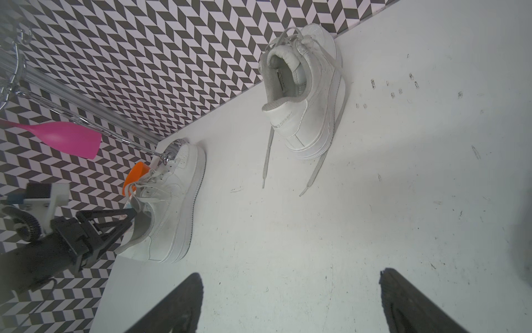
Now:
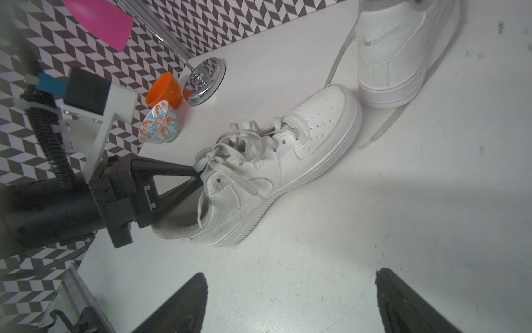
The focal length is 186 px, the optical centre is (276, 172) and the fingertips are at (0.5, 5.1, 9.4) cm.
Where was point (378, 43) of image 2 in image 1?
[281, 126]
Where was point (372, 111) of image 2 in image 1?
[303, 163]
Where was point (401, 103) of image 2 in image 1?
[321, 152]
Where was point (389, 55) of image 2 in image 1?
[292, 130]
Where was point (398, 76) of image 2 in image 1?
[307, 139]
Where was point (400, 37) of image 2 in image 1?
[294, 119]
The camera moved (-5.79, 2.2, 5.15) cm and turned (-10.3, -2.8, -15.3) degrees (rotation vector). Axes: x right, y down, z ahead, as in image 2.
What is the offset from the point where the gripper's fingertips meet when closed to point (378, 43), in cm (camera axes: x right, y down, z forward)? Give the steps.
Same point in image 1: (281, 126)
Lens distortion: small
With the camera's turn undone = (281, 126) rotated by (10.3, 2.8, 15.3) degrees = (308, 93)
Disparity in x = 308 − 378 = -70 px
Pixels from centre = 308 − 276 = 32 px
Depth = (focal length × move right − pixels from centre × move ahead) ÷ disparity = (186 × (-5.79) − 32 × 5.15) ÷ (-70) = (-1076.94 − 164.8) ÷ (-70) = -1241.74 ÷ (-70) = 17.7 cm
Right of the camera ≈ 9.6 cm
Down from the camera ≈ -11.5 cm
From the fingertips = (right, down, depth) − fingertips = (9.6, -11.5, 17.7) − (0.5, 5.1, 9.4) = (9.1, -16.6, 8.3) cm
Would the fingertips close on that exact spot? no
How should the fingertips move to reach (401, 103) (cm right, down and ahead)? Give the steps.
Same point in image 1: (321, 152)
Lens distortion: small
With the camera's turn undone = (321, 152) rotated by (10.3, 2.8, 15.3) degrees = (341, 132)
Disparity in x = 341 − 401 = -60 px
Pixels from centre = 341 − 276 = 65 px
Depth = (focal length × move right − pixels from centre × move ahead) ÷ disparity = (186 × (-5.79) − 65 × 5.15) ÷ (-60) = (-1076.94 − 334.75) ÷ (-60) = -1411.69 ÷ (-60) = 23.5 cm
Right of the camera ≈ 15.8 cm
Down from the camera ≈ -8.2 cm
From the fingertips = (right, down, depth) − fingertips = (15.8, -8.2, 23.5) − (0.5, 5.1, 9.4) = (15.3, -13.3, 14.1) cm
Would the fingertips close on that exact spot? no
